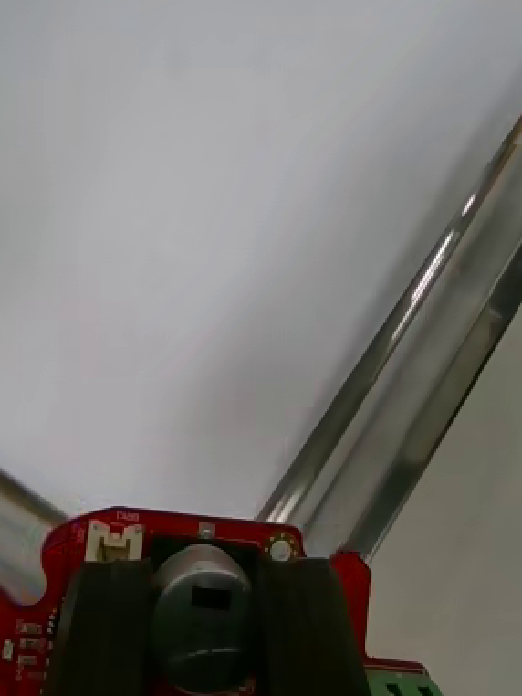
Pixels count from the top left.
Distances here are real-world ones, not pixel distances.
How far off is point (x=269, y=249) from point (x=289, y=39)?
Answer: 3.0 inches
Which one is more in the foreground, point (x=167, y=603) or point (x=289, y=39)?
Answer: point (x=167, y=603)
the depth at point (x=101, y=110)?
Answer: 9.3 inches
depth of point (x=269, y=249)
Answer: 9.9 inches
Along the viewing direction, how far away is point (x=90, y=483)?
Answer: 9.7 inches
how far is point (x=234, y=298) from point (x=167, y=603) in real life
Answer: 6.2 inches
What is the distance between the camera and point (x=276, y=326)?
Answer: 10.0 inches
